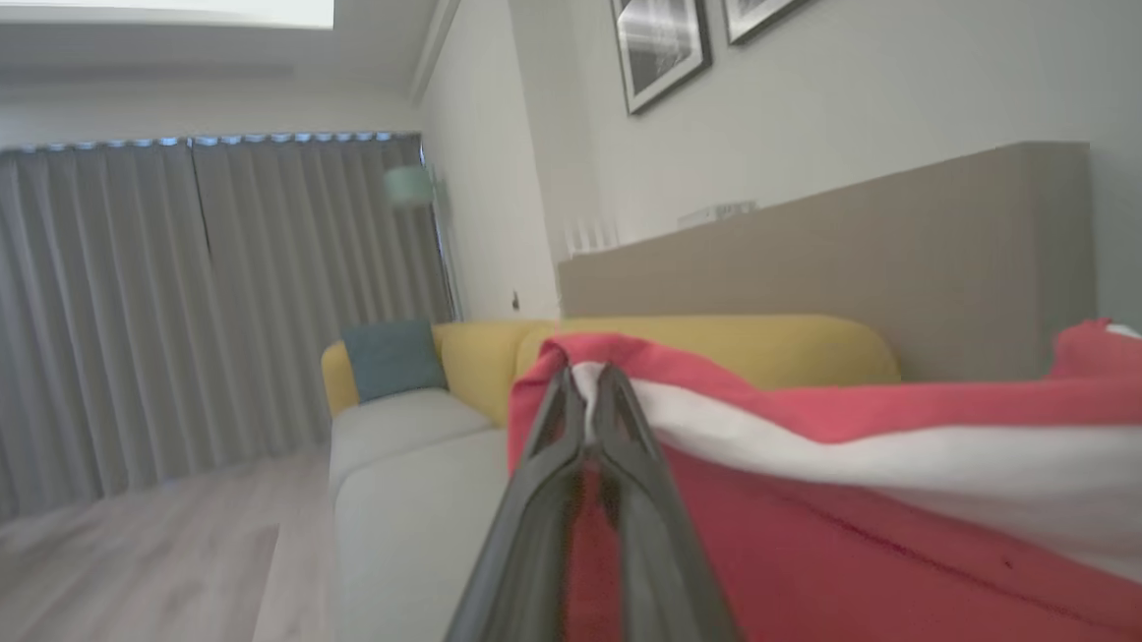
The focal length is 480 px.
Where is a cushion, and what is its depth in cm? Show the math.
Pixel: (391, 352)
Endpoints: (351, 365), (434, 351)
Apparent size = √((434 − 351)² + (365 − 351)²) = 84 px
Real size ≈ 43.7 cm
Distance from the camera = focal length × real size / apparent size = 480 × 43.7 / 84 = 249.7 cm
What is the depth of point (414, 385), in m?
2.615
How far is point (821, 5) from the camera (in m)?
1.094
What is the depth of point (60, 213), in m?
2.643
